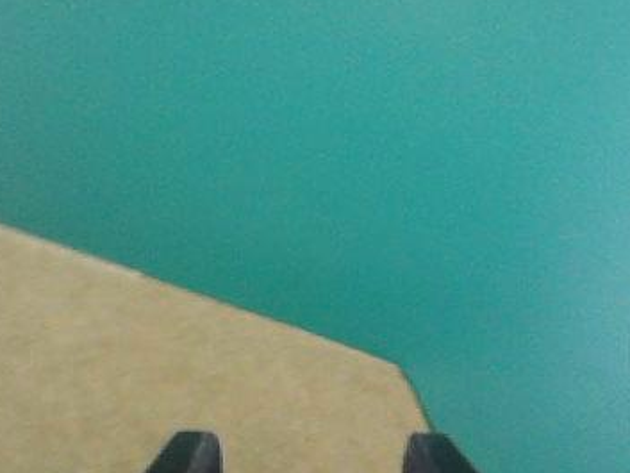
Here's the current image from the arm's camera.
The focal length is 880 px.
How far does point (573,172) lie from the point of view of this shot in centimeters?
26.1 cm.
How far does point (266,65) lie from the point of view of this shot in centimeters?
33.4 cm.
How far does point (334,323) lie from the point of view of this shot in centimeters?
29.5 cm.
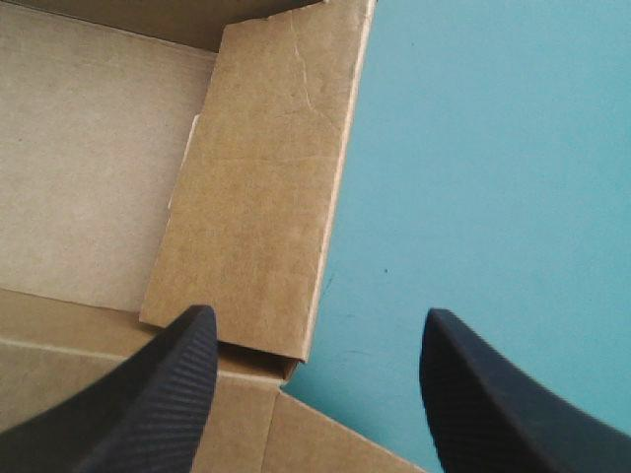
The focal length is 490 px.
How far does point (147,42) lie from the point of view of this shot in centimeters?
33.5 cm.
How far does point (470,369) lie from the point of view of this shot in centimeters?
9.1 cm.
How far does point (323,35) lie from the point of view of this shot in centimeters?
24.2 cm.
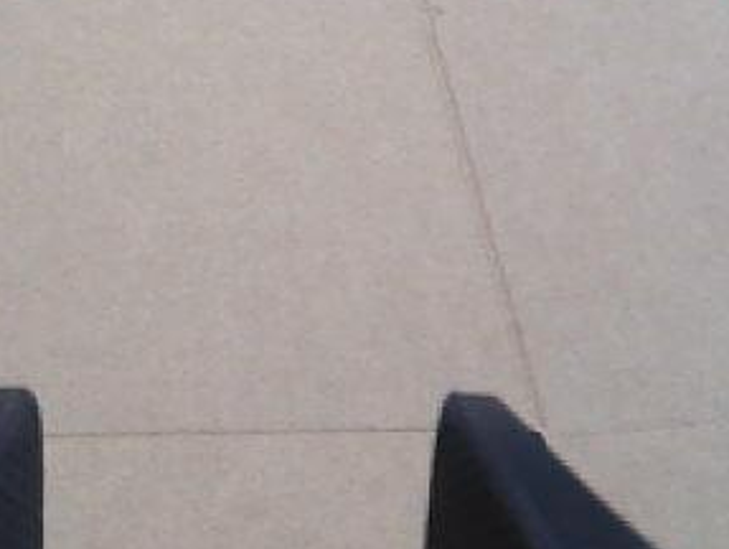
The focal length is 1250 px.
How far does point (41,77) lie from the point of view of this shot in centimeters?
38.1 cm.
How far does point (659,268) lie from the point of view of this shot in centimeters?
35.3 cm.
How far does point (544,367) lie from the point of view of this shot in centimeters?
33.4 cm.
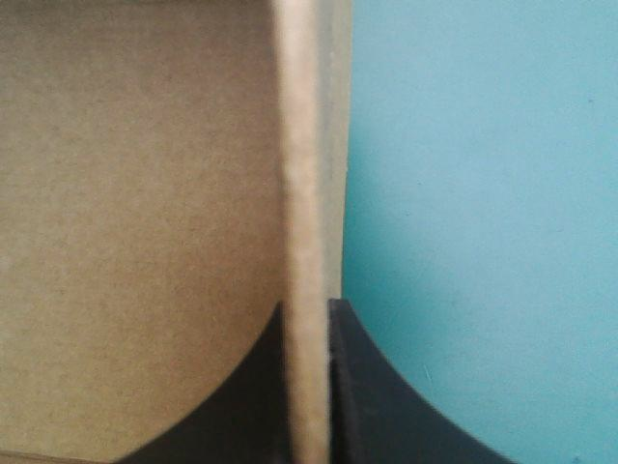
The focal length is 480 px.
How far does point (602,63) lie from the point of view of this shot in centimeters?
23.7 cm.
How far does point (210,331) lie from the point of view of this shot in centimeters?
16.0 cm.
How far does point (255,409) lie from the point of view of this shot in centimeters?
7.3 cm.
